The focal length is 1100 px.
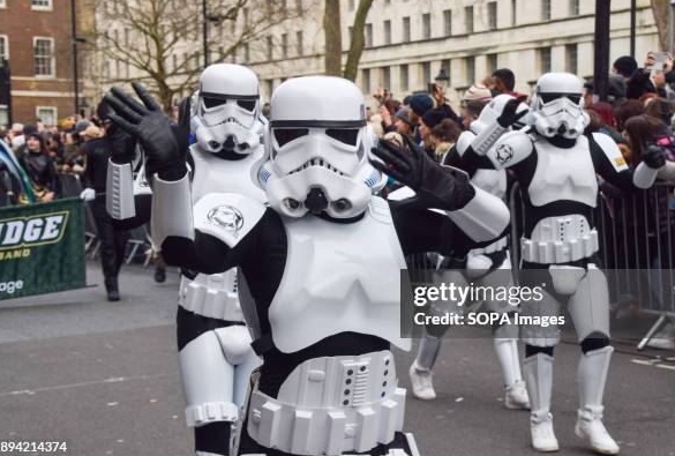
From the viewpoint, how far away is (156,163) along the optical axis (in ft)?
10.6

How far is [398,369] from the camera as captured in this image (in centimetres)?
856

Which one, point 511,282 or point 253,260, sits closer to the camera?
point 253,260

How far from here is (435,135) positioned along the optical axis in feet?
30.2

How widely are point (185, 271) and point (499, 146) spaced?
2.25 meters

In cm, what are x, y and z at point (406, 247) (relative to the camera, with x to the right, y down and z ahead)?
(24, 7, 376)

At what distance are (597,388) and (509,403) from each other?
1156 mm

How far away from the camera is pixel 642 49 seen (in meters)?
47.0

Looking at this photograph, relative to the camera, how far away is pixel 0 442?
21.9 ft

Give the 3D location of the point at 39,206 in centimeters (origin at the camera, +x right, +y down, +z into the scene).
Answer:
(-331, -24, 1226)

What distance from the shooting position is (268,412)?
3.54 metres

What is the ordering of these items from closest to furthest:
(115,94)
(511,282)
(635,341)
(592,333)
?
(115,94)
(592,333)
(511,282)
(635,341)

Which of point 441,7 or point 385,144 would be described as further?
point 441,7

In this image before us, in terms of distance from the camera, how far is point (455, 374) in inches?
328

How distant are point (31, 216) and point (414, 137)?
170 inches

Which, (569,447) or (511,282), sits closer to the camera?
(569,447)

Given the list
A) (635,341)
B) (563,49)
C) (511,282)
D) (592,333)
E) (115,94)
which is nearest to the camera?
(115,94)

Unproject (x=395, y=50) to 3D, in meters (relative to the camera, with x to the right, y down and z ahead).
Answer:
(3.44, -10.58, 65.66)

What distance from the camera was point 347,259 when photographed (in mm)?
3547

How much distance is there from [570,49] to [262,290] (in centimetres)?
5188

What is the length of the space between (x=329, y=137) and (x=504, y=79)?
672 cm

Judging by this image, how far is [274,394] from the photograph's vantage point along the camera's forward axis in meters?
3.59

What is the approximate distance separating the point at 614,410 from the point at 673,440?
28.7 inches
